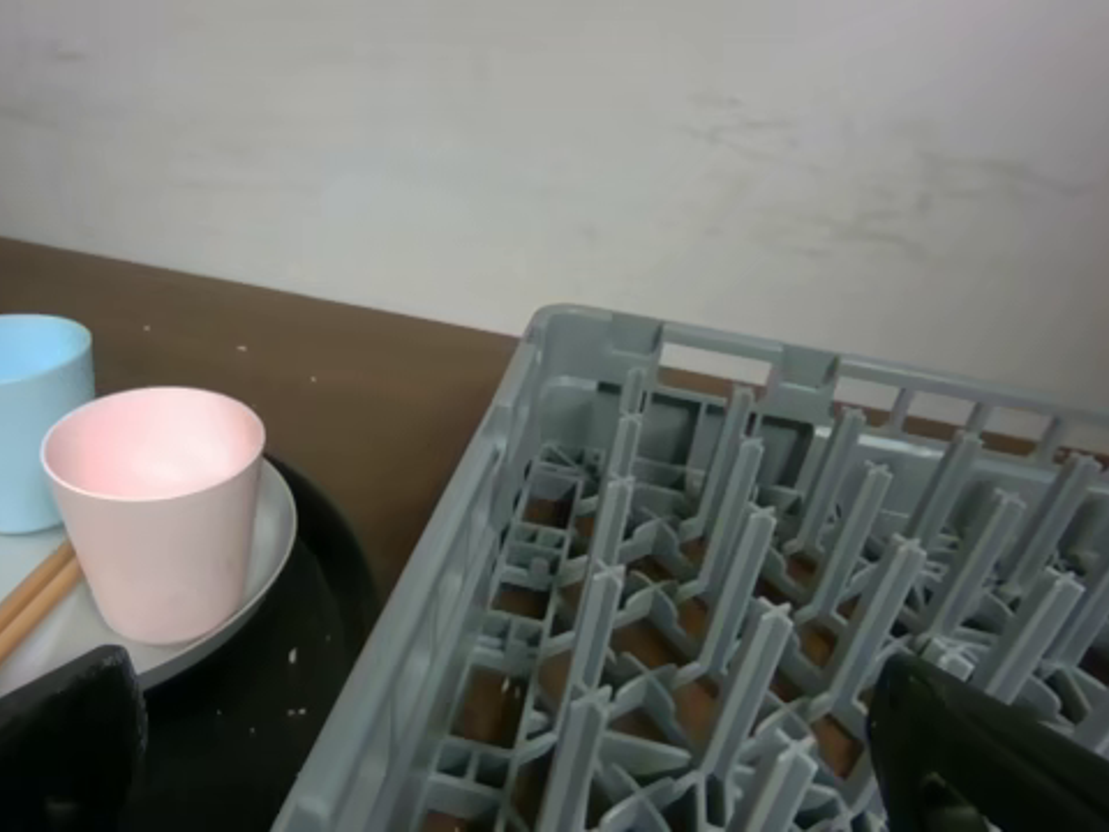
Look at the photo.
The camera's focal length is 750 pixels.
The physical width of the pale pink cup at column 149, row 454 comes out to 6.8 cm.
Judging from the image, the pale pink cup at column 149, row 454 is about 10.1 cm long.
